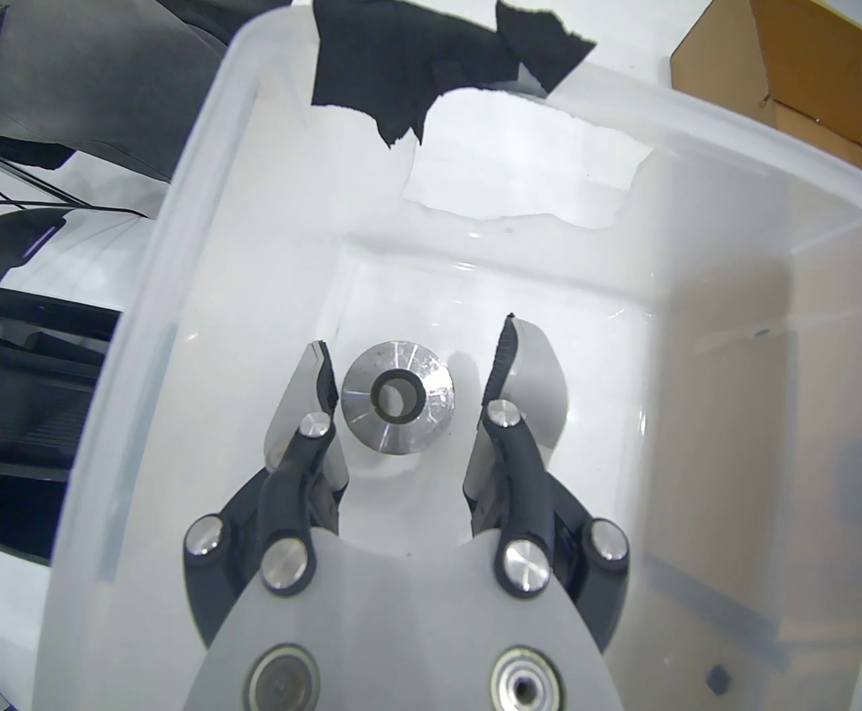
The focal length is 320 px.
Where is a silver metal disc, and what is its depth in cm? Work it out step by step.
Location: (396, 391)
Edges: (341, 397), (454, 397)
Size in the image = 454 - 341 = 113 px
True size ≈ 3.8 cm
Distance = focal length × true size / size in the image = 320 × 3.8 / 113 = 10.8 cm
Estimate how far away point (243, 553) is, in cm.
6.8
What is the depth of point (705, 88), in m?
0.17
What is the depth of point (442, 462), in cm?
15.3
